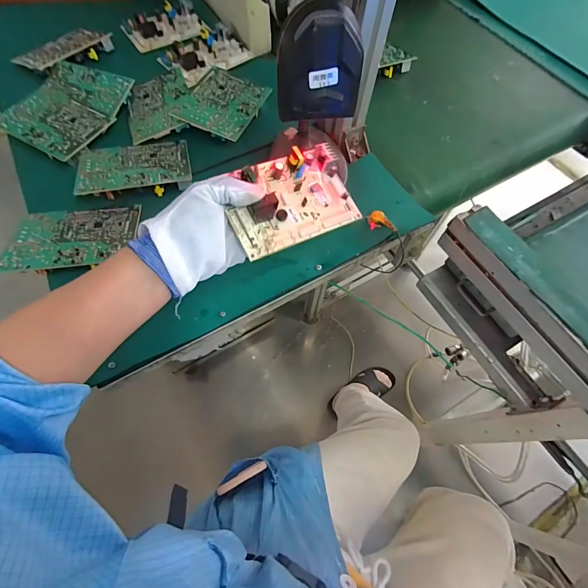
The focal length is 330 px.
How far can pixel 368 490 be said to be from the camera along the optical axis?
55.1 cm

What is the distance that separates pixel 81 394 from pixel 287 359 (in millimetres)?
874

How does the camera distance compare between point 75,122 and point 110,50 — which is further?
point 110,50

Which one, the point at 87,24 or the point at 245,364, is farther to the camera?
the point at 245,364

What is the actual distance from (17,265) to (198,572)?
345 millimetres

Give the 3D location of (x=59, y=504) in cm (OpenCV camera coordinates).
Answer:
(-14.2, 12.8, 20.1)

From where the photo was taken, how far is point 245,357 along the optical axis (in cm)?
110.0

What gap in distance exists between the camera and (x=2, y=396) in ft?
0.723

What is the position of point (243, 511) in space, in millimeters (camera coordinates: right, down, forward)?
(-67, 290, 441)

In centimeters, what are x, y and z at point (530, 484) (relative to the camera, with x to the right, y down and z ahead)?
(70.5, 56.5, 98.5)

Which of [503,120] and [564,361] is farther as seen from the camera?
[503,120]

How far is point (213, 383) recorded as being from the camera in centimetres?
106.8

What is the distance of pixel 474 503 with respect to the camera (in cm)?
52.1

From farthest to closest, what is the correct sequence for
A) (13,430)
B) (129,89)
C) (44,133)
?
(129,89), (44,133), (13,430)

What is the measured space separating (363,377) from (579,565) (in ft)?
2.321

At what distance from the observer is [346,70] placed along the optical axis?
0.283 meters

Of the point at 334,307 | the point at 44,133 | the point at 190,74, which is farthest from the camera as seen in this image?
the point at 334,307

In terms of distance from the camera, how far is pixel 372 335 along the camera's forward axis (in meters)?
1.123

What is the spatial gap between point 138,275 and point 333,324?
36.28 inches

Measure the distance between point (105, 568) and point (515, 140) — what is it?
660 millimetres

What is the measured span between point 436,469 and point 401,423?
70.5 cm

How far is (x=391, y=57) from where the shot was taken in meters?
0.553

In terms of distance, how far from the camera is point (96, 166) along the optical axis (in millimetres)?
431
